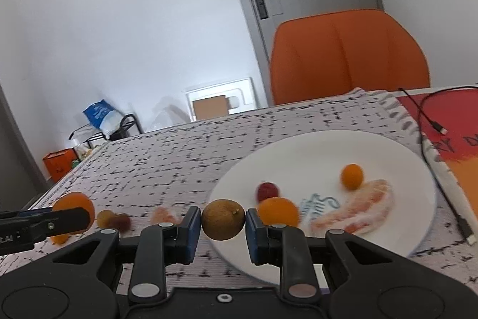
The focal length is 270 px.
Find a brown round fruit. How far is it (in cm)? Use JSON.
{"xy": [224, 216], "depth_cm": 12.9}
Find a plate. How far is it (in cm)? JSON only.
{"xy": [305, 165], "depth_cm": 28.5}
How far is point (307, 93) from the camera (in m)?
0.673
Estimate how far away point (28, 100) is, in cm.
214.0
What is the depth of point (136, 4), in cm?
158.0
